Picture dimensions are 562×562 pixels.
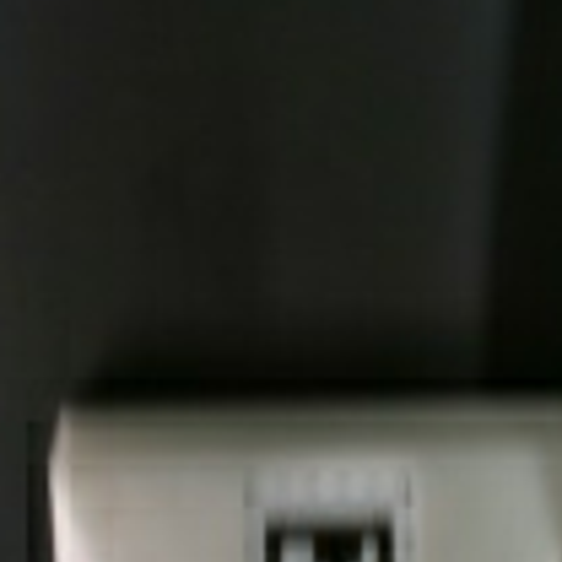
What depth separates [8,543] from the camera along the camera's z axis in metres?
0.14

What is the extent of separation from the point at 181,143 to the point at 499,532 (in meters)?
0.06

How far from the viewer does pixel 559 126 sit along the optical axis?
0.13 meters

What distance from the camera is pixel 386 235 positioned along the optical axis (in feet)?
0.43

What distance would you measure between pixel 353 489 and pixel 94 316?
43mm

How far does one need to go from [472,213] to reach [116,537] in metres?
0.06

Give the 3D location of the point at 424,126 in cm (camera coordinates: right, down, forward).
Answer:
(2.2, -1.3, 12.8)

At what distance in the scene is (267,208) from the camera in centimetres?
13.0

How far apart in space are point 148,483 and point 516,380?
0.06 meters

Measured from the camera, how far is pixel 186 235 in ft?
0.43

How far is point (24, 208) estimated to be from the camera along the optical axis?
12.8 cm

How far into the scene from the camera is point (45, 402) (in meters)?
0.13

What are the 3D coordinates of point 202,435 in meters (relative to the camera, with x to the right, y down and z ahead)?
(-0.012, 0.013, 0.127)

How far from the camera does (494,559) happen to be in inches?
5.01

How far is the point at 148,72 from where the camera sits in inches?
4.91

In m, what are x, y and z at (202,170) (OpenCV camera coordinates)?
(-0.012, -0.009, 0.128)

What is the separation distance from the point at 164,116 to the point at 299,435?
0.03 meters

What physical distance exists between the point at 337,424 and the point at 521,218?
0.111 feet
